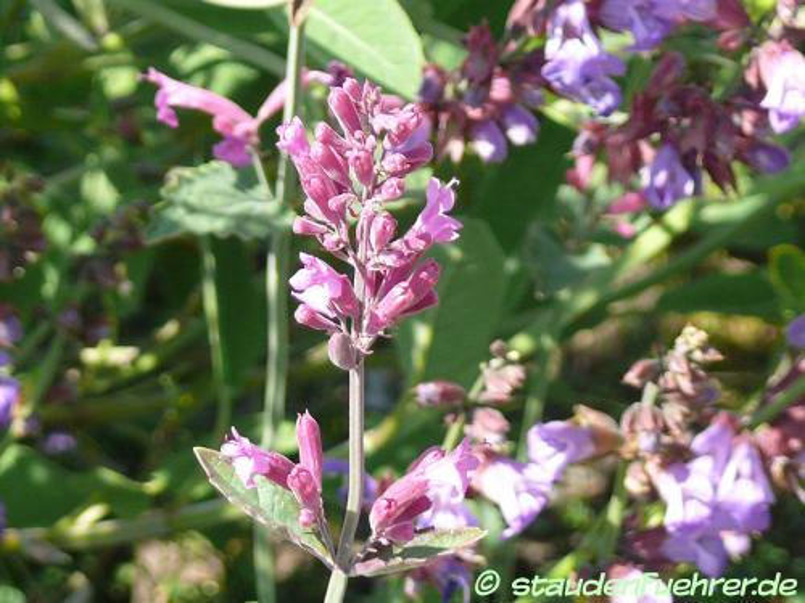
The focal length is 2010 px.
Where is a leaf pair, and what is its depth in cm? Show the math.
Position in the image: (292, 531)
Edge pixels: (198, 460), (475, 541)
Size in the image = sqrt((475 - 198)^2 + (541 - 460)^2) = 289 px
True size: about 6.0 cm
Depth = focal length * true size / size in the image = 2010 * 6.0 / 289 = 41.7 cm
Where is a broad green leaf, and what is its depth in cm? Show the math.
Position in the image: (458, 311)
Edge pixels: (432, 378), (488, 227)
Size in the image = sqrt((488 - 432)^2 + (378 - 227)^2) = 161 px
True size: about 4.6 cm
Depth = focal length * true size / size in the image = 2010 * 4.6 / 161 = 57.4 cm
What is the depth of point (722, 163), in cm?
51.3
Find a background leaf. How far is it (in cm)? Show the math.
Position in the image: (216, 205)
Edge pixels: (161, 205), (288, 213)
Size in the image = sqrt((288 - 161)^2 + (213 - 205)^2) = 127 px
True size: about 3.2 cm
Depth = focal length * true size / size in the image = 2010 * 3.2 / 127 = 50.6 cm
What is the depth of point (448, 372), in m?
0.569
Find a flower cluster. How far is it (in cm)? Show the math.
Position in the image: (361, 201)
Edge pixels: (351, 365), (367, 82)
Size in the image = sqrt((367 - 351)^2 + (365 - 82)^2) = 283 px
True size: about 5.6 cm
Depth = focal length * true size / size in the image = 2010 * 5.6 / 283 = 39.8 cm
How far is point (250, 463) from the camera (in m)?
0.409
